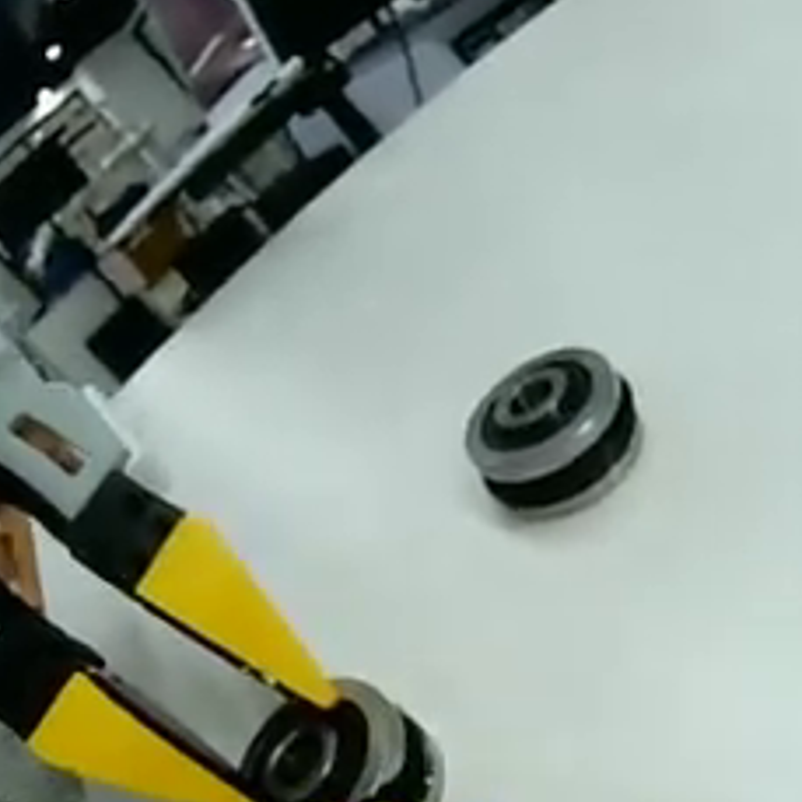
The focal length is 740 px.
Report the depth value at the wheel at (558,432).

16.3 centimeters

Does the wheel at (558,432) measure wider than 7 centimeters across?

no

